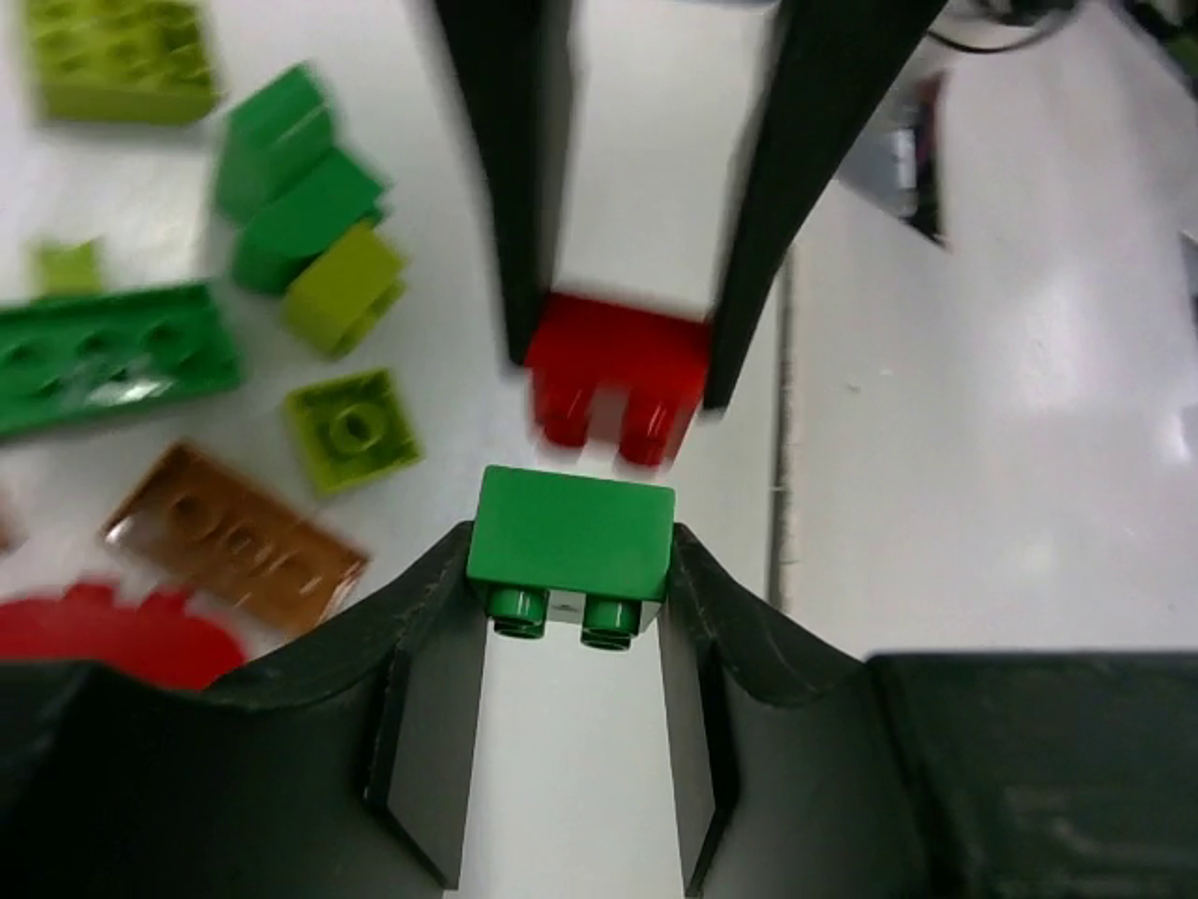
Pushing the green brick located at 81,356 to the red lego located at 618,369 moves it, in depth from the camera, closer
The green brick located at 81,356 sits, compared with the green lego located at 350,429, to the left in the photo.
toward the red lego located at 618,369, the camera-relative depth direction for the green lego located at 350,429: closer
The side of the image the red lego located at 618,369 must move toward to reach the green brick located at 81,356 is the left.
